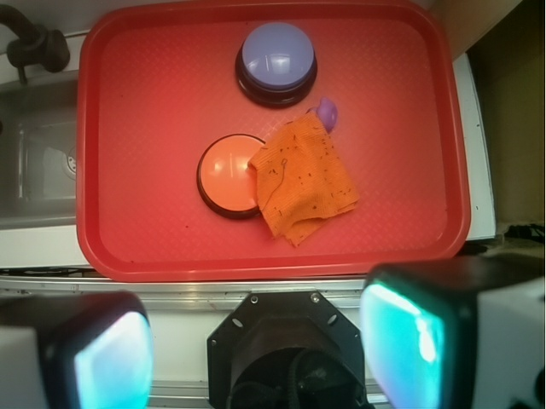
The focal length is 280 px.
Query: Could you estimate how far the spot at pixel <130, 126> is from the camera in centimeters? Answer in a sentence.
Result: The spot at pixel <130, 126> sits about 30.2 cm away.
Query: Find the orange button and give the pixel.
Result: <229, 175>
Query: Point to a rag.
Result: <302, 179>
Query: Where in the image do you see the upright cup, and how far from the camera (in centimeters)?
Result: I can't see the upright cup here.
